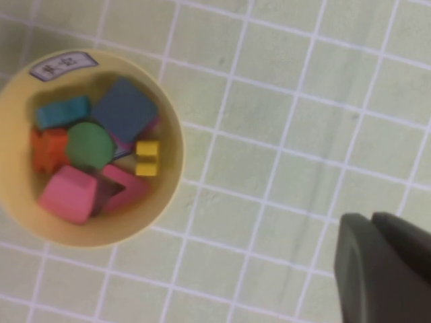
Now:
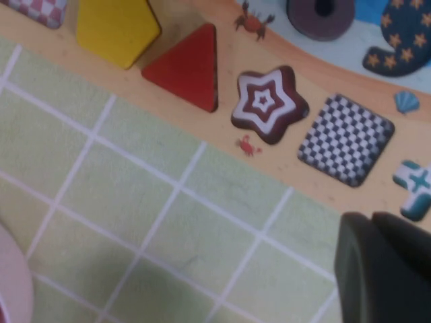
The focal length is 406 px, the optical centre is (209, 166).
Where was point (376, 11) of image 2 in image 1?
out of view
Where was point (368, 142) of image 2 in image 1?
out of view
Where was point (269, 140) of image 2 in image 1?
out of view
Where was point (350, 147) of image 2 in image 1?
out of view
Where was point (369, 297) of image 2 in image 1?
on the gripper
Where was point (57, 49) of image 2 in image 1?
out of view
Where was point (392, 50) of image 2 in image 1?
out of view
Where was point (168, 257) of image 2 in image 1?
[58, 29]
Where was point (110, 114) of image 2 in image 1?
out of view
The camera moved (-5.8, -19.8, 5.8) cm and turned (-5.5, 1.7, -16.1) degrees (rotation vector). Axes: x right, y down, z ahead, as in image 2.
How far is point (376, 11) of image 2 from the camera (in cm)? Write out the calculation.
Match in image 1: out of view, so can't triangulate
Estimated depth ≈ 18.2 cm
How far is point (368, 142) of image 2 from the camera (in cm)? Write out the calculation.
Match in image 1: out of view, so can't triangulate
Estimated depth ≈ 19.6 cm
